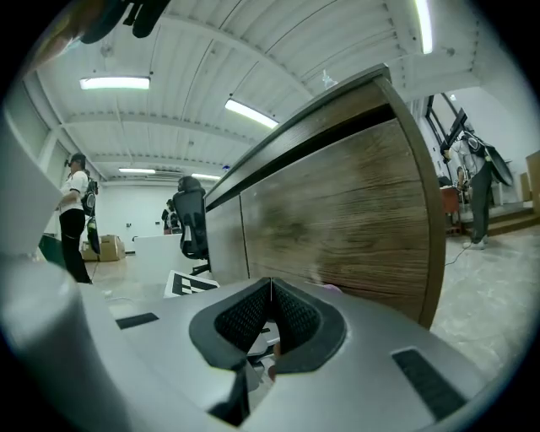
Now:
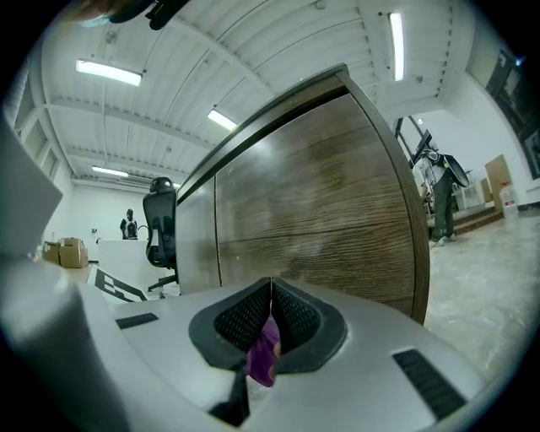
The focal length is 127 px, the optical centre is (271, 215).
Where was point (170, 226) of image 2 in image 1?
[201, 222]
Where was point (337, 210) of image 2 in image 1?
[362, 270]
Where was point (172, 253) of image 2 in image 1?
[205, 247]
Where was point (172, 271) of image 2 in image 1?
[205, 261]
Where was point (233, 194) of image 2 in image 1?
[260, 221]
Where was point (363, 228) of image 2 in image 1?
[382, 291]
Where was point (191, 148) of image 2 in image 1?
[213, 138]
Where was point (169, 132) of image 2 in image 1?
[188, 126]
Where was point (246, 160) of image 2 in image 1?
[272, 188]
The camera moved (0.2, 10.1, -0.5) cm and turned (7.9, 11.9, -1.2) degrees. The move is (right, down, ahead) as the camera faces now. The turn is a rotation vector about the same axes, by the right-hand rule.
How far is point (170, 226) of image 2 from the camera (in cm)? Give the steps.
In image 1: (201, 222)
Lens distortion: too large to triangulate
Estimated depth ≈ 103.2 cm
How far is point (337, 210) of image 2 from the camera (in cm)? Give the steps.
In image 1: (362, 270)
Lens distortion: too large to triangulate
Estimated depth ≈ 15.3 cm
